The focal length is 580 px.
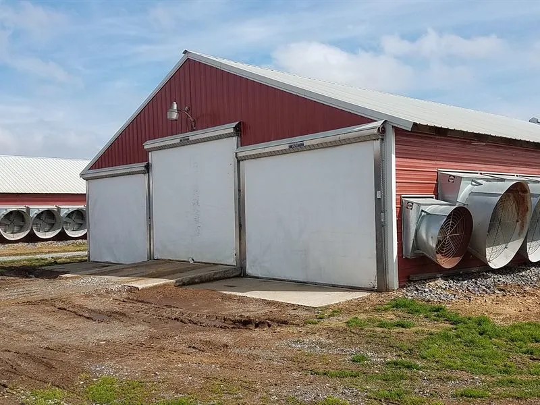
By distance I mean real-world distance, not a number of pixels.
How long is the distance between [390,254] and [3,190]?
992 inches

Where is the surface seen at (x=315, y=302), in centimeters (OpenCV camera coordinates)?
(81, 178, 1027)

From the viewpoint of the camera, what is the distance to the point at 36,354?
23.2ft

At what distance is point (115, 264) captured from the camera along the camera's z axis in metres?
17.2

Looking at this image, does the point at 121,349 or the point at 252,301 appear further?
the point at 252,301

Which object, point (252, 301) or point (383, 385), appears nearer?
point (383, 385)

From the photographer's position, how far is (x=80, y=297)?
11.4 m

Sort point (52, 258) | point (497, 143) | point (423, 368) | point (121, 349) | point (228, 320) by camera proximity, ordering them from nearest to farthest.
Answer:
point (423, 368) → point (121, 349) → point (228, 320) → point (497, 143) → point (52, 258)

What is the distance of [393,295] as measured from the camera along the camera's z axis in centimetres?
1045

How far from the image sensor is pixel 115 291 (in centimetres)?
1180

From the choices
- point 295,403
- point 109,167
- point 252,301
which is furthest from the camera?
point 109,167

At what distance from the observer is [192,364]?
6391 mm

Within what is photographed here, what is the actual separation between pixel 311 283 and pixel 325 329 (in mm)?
4182

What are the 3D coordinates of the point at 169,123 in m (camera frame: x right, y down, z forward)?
(-2.89, -2.25, 16.48)

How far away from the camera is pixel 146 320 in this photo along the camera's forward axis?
924cm

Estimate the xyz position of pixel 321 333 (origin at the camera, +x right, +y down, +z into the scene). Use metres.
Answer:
(0.70, 1.78, 7.82)

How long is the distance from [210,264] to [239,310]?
4.90 meters

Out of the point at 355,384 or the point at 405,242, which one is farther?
the point at 405,242

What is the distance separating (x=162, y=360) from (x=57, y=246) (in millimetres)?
23960

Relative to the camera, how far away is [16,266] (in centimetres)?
1870

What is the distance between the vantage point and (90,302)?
10930 mm

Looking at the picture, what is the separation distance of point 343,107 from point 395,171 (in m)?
1.81

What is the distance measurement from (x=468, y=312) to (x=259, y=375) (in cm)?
439
